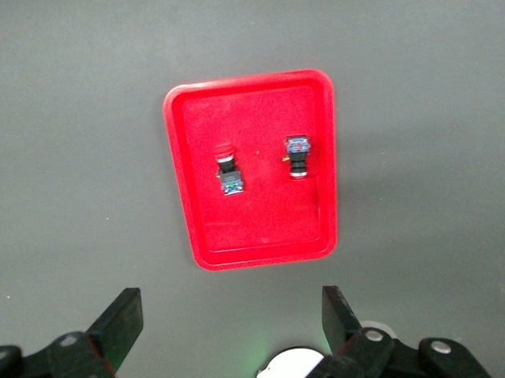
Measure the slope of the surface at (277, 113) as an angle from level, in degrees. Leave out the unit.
1
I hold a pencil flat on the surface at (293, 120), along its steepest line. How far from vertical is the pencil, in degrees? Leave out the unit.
90
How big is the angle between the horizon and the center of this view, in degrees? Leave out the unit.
71
